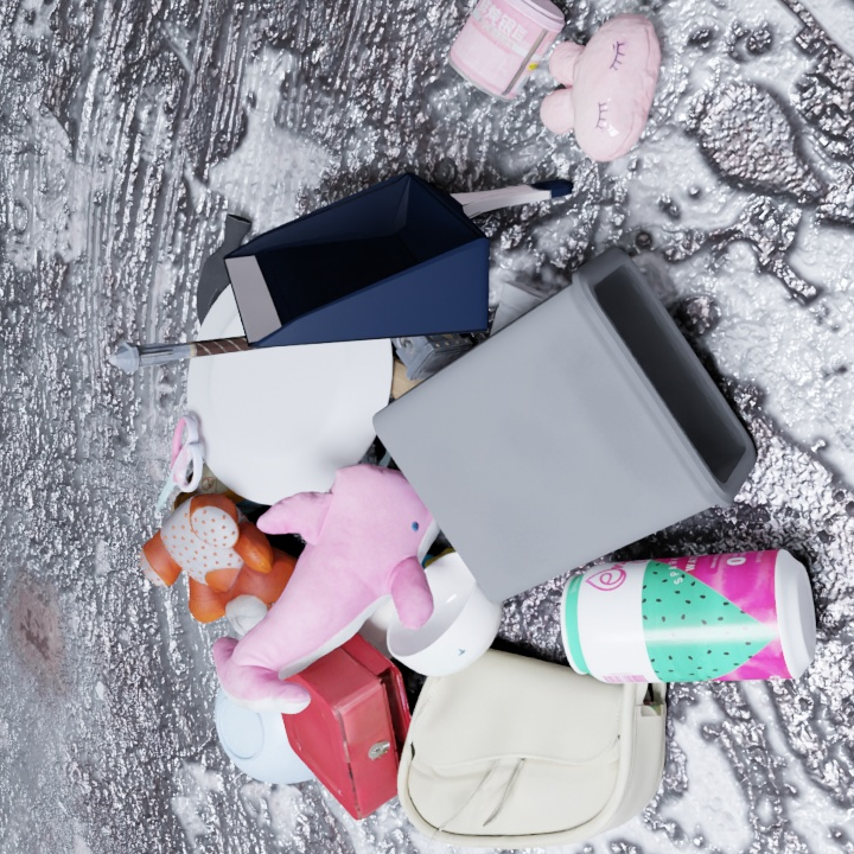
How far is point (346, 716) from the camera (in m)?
0.940
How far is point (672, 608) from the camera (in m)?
0.737
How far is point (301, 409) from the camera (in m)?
1.018
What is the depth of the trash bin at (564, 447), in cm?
82.4
